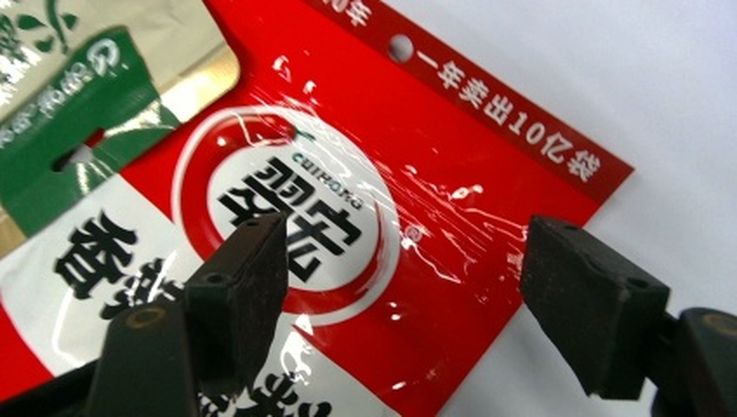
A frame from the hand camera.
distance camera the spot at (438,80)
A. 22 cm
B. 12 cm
B.
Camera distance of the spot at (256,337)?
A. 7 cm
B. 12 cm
A.
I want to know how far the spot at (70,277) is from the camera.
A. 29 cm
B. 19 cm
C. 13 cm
C.
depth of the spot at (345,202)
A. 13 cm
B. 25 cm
A.
